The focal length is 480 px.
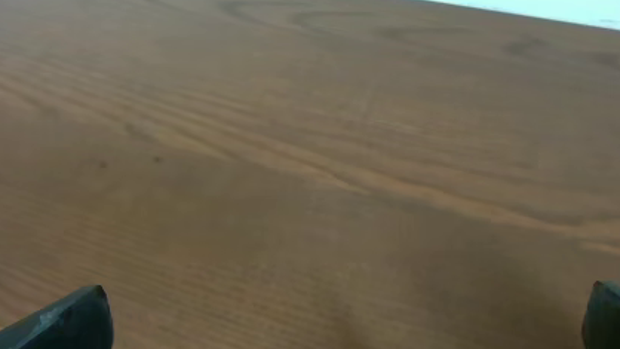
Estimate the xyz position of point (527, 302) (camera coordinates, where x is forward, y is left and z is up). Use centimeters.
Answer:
(26.8, -12.4, -7.2)

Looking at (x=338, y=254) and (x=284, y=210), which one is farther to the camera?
(x=284, y=210)

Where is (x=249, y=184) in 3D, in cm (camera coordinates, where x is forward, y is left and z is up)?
(34.4, 4.1, -0.7)

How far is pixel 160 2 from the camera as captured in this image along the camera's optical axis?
57.6 cm

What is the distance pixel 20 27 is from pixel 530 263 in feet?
1.815

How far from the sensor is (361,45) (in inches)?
19.46

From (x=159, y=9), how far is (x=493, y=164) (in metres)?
0.418

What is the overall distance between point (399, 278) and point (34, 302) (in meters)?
0.205

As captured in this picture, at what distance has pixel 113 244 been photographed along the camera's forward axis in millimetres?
308

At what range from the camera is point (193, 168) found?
0.357 meters

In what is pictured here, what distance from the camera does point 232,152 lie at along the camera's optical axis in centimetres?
37.1

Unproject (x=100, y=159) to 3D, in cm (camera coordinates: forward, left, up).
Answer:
(36.7, 15.5, 1.2)

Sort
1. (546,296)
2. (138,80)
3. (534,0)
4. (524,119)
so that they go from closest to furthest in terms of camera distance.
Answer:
(546,296) → (524,119) → (138,80) → (534,0)

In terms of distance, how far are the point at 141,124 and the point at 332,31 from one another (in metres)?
0.231

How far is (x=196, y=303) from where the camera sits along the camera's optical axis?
0.276m

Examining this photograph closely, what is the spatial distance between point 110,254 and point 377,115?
0.742 feet

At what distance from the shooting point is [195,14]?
55.1 centimetres

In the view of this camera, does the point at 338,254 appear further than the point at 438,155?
No

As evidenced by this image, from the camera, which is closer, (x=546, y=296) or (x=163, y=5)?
(x=546, y=296)

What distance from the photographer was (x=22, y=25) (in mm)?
535

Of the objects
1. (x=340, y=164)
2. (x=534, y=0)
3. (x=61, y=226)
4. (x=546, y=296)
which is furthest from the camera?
(x=534, y=0)

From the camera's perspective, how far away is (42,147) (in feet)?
1.243

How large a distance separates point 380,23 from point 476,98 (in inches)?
6.63
